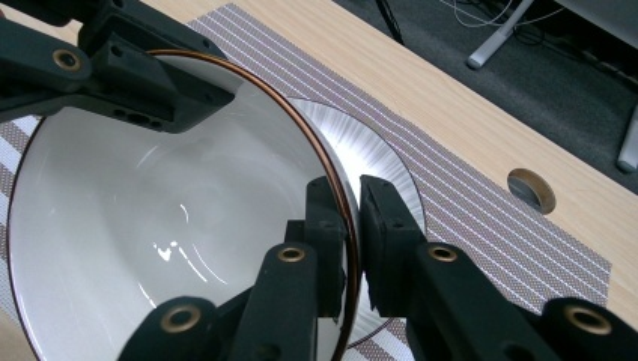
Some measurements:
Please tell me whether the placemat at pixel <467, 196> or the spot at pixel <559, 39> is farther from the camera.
The spot at pixel <559, 39> is more distant.

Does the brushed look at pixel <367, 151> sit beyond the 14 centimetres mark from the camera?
yes

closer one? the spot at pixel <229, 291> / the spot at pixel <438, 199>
Pretty sure it's the spot at pixel <229, 291>.

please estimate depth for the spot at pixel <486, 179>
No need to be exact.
I'd estimate 30 centimetres.

